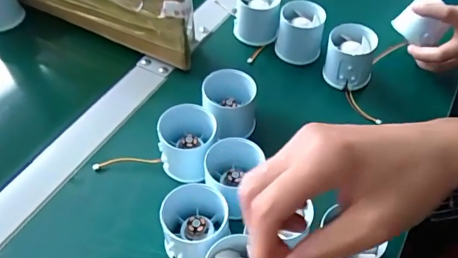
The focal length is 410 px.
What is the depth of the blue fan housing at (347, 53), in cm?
46.4
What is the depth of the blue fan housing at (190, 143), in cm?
38.3
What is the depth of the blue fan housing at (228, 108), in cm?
40.7
